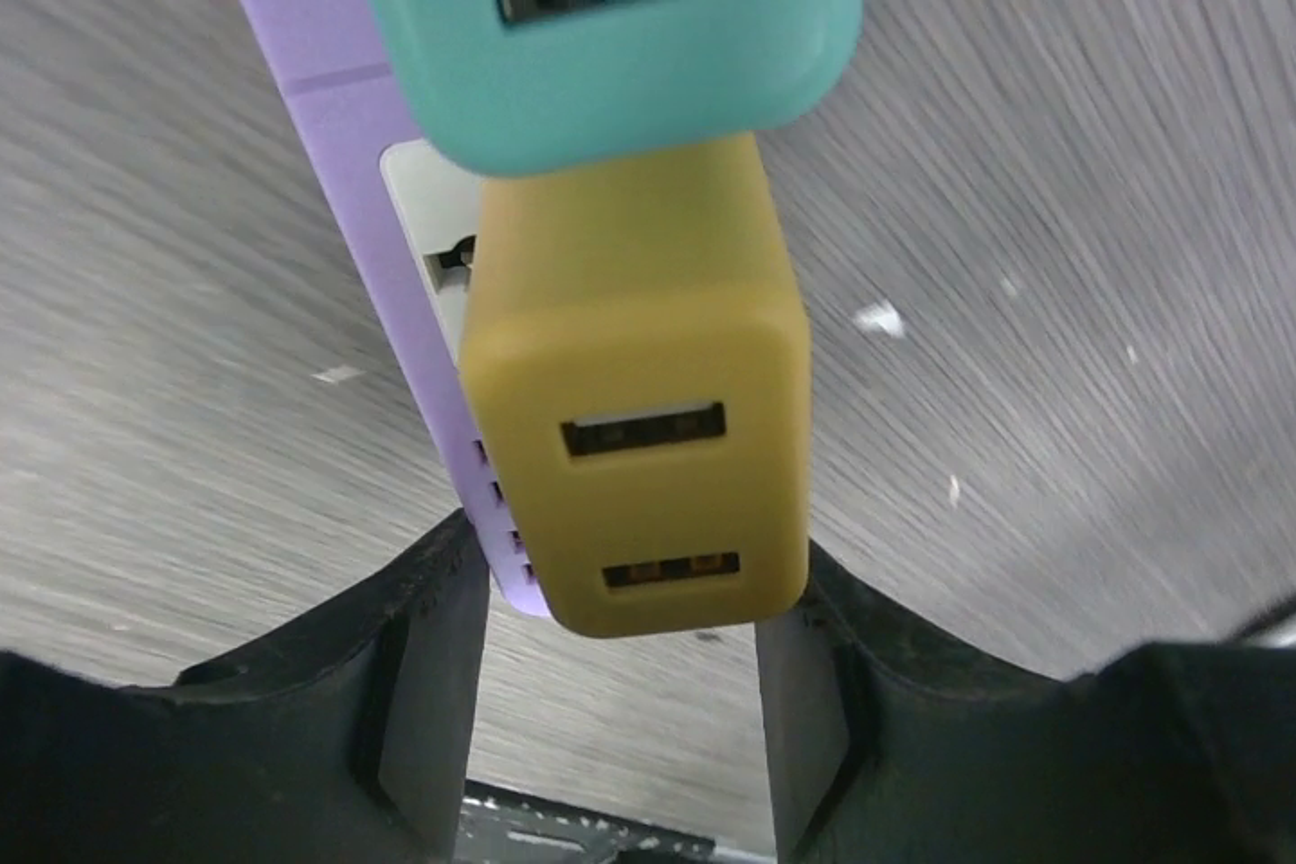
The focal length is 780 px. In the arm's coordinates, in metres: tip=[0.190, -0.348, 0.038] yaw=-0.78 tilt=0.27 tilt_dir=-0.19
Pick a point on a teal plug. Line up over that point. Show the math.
Teal plug: pixel (549, 85)
Where the gripper would land: (590, 451)
Offset right in the image ~ -0.013 m
Offset up in the image ~ 0.094 m
Image right, in the arm's axes = (cos(yaw), sin(yaw)) = (cos(-0.78), sin(-0.78)) = (0.711, -0.703)
Image up, in the arm's axes = (-sin(yaw), cos(yaw)) = (0.703, 0.711)
Move = offset right * image right + offset up * image up = -0.013 * (0.711, -0.703) + 0.094 * (0.703, 0.711) = (0.057, 0.076) m
Target = tip + move = (0.190, -0.348) + (0.057, 0.076) = (0.247, -0.272) m
Length of the move = sqrt(0.057**2 + 0.076**2) = 0.095 m
Lined up already (within 0.02 m)? 0.095 >= 0.02, so no
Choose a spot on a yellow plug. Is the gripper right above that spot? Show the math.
Yellow plug: pixel (634, 332)
Where the gripper would land: (590, 451)
Offset right in the image ~ -0.009 m (measured in the arm's xy plane; from this camera angle, the point appears right of the landing spot)
Offset up in the image ~ 0.077 m
Image right, in the arm's axes = (cos(yaw), sin(yaw)) = (cos(-0.78), sin(-0.78)) = (0.711, -0.703)
Image up, in the arm's axes = (-sin(yaw), cos(yaw)) = (0.703, 0.711)
Move = offset right * image right + offset up * image up = -0.009 * (0.711, -0.703) + 0.077 * (0.703, 0.711) = (0.048, 0.061) m
Target = tip + move = (0.190, -0.348) + (0.048, 0.061) = (0.238, -0.287) m
Length of the move = sqrt(0.048**2 + 0.061**2) = 0.078 m
Lined up (within 0.02 m)? 0.078 >= 0.02, so no
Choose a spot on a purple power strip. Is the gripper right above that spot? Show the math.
Purple power strip: pixel (315, 36)
Where the gripper would land: (590, 451)
Offset right in the image ~ -0.032 m
Offset up in the image ~ 0.091 m
Image right, in the arm's axes = (cos(yaw), sin(yaw)) = (cos(-0.78), sin(-0.78)) = (0.711, -0.703)
Image up, in the arm's axes = (-sin(yaw), cos(yaw)) = (0.703, 0.711)
Move = offset right * image right + offset up * image up = -0.032 * (0.711, -0.703) + 0.091 * (0.703, 0.711) = (0.041, 0.087) m
Target = tip + move = (0.190, -0.348) + (0.041, 0.087) = (0.231, -0.261) m
Length of the move = sqrt(0.041**2 + 0.087**2) = 0.096 m
Lined up (within 0.02 m)? 0.096 >= 0.02, so no
